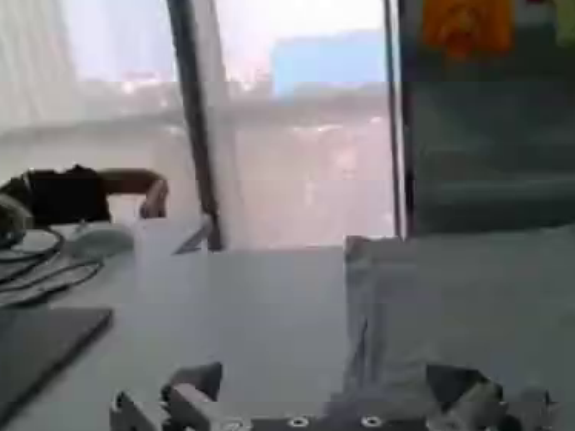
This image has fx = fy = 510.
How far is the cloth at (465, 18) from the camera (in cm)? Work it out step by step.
Real size ≈ 17.5 cm
Opposite edges: (424, 20), (511, 16)
Apparent size = √((511 − 424)² + (20 − 16)²) = 87 px
Distance from the camera = focal length × real size ÷ apparent size = 510 × 17.5 ÷ 87 = 102.6 cm
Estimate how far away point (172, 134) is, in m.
1.884
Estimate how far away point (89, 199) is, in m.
1.726
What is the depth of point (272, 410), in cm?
35.6
